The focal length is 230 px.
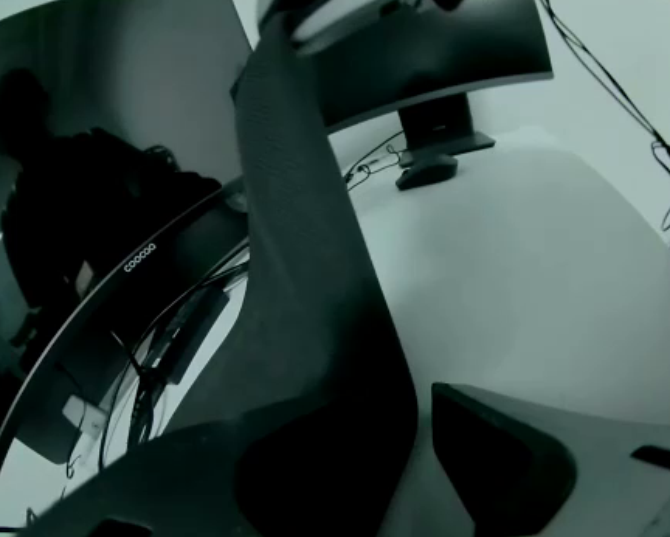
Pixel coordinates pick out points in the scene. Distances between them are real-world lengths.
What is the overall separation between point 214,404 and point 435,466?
172 mm

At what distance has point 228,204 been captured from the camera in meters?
0.419

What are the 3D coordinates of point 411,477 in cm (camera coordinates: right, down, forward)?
(2.9, 9.6, 8.1)

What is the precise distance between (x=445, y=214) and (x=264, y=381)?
0.240 m

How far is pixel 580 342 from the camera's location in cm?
7.8

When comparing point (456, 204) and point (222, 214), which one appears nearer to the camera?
point (456, 204)

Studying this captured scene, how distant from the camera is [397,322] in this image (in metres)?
0.157

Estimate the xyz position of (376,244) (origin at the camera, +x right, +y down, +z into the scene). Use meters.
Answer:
(0.044, -0.027, 0.256)

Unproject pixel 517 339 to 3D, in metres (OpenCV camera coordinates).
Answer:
(0.101, 0.041, 0.102)

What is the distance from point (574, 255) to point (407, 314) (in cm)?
14.0

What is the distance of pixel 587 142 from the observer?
0.383 m

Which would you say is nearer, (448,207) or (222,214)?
(448,207)

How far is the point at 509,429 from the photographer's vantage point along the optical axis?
49 mm

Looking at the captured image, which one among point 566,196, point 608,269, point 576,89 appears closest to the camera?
point 608,269

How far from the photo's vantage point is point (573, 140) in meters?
0.408

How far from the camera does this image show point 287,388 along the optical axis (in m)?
0.150

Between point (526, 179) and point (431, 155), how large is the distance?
0.243 m

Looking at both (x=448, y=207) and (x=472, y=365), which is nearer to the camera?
(x=472, y=365)

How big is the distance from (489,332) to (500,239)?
101 millimetres

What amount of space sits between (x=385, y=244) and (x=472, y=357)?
0.522 feet

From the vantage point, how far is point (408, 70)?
38.2 centimetres

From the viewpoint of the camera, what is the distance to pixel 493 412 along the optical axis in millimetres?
64

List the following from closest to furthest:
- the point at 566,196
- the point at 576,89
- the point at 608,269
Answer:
the point at 608,269, the point at 566,196, the point at 576,89
